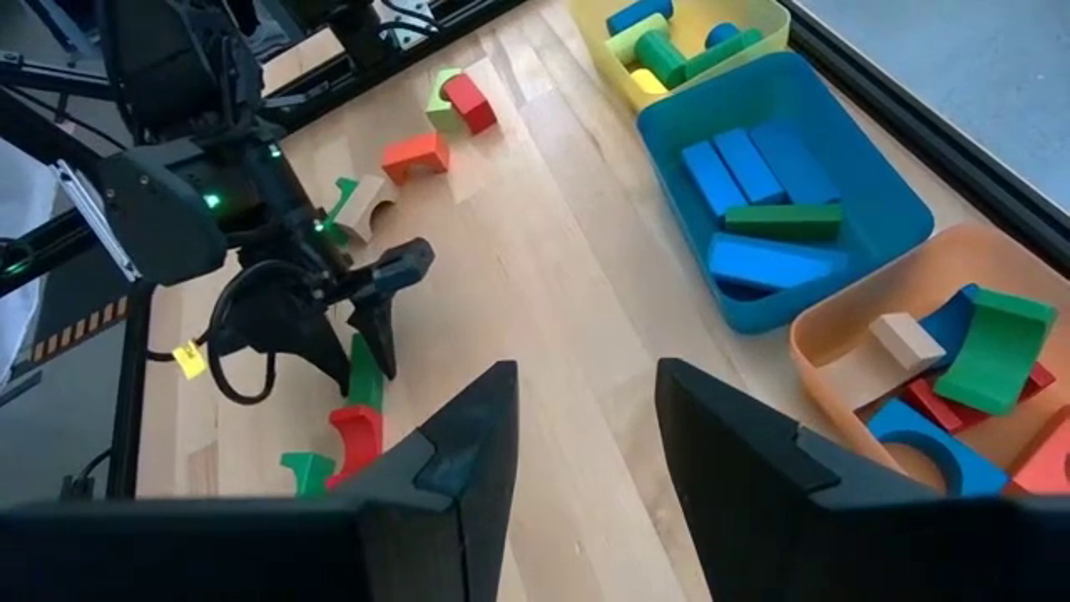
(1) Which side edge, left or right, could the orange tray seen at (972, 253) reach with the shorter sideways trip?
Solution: right
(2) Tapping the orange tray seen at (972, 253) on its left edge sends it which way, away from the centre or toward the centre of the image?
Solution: away from the centre
